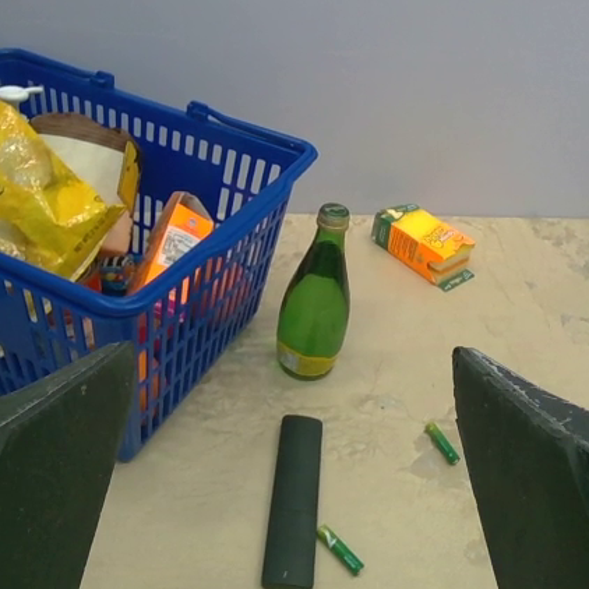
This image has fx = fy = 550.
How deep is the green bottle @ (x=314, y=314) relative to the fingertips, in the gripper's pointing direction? 8.9 in
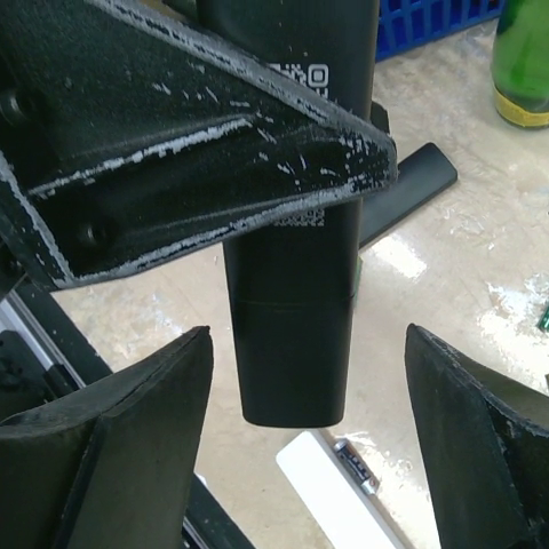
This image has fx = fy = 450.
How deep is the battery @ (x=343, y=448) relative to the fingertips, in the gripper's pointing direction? 1.4 in
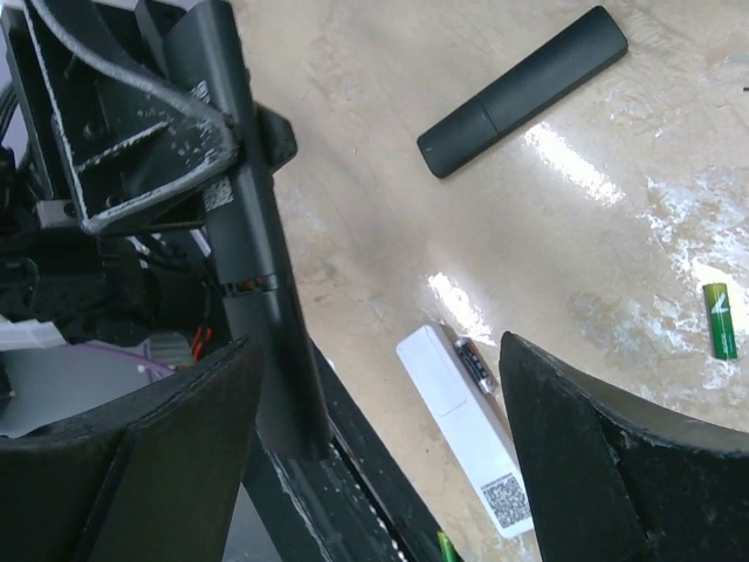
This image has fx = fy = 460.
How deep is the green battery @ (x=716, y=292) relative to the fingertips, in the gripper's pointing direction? 3.2 in
